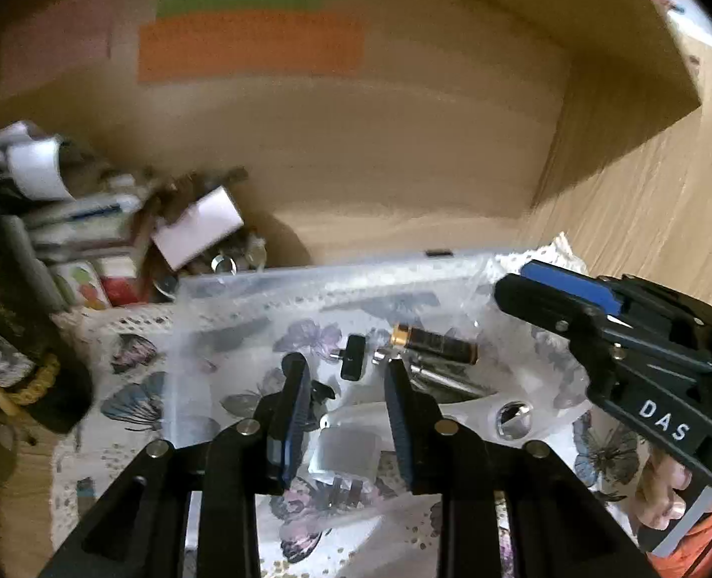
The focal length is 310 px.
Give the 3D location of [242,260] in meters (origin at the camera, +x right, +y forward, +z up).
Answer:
(-0.095, 0.246, 0.024)

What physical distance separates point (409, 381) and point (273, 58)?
0.27 metres

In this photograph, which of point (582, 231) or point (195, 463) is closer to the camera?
point (195, 463)

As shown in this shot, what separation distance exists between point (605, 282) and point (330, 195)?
0.27m

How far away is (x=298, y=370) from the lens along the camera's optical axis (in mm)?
108

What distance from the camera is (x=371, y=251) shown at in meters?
0.38

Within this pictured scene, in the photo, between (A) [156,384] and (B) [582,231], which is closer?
(A) [156,384]

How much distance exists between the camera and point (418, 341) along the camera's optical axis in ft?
0.82

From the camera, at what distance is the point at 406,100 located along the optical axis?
270 mm

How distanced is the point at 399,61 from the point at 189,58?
0.642ft

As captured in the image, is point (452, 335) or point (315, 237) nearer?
point (452, 335)

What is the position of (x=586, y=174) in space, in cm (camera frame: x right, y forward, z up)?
(32.1, 31.4, 15.9)

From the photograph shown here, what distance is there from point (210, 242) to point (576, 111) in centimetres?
48.6

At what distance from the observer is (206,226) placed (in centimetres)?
21.4

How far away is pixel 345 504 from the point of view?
153 mm

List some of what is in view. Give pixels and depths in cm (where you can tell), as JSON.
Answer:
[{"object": "black knob screw", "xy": [352, 356], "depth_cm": 23.5}, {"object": "clear plastic bin", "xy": [229, 294]}, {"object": "metal rod", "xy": [449, 381], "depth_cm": 22.0}, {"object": "brown battery", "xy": [436, 341], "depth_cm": 25.3}]

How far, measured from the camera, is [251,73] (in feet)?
0.68

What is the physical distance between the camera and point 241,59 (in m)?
0.20
